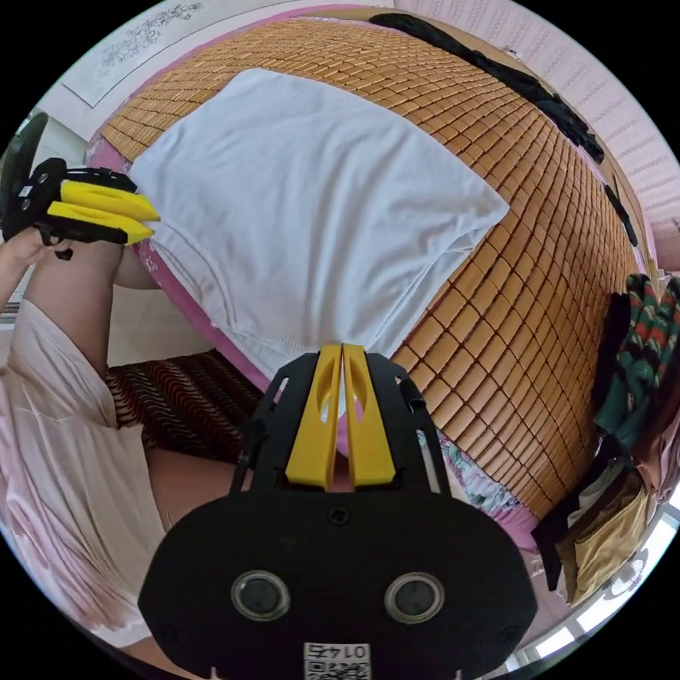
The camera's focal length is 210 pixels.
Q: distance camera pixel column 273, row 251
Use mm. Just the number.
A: 178
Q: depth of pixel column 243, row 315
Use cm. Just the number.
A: 18.2
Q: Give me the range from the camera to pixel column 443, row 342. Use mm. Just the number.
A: 188
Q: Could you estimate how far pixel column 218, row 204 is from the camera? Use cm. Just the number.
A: 17.7
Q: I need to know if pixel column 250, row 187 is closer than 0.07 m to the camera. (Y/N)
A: N
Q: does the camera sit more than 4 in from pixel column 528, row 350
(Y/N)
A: Y
